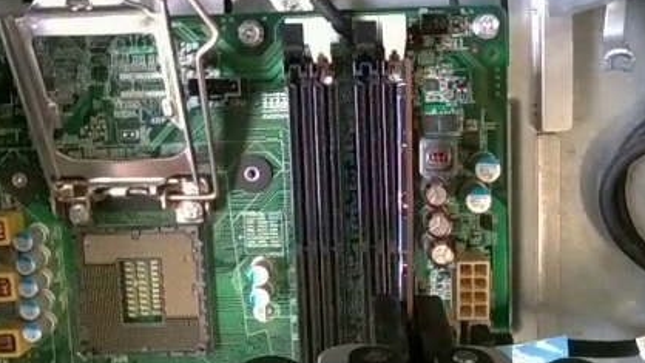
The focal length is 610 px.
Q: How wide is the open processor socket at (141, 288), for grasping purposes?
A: approximately 40mm
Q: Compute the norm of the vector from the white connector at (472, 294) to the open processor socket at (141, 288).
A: approximately 105mm
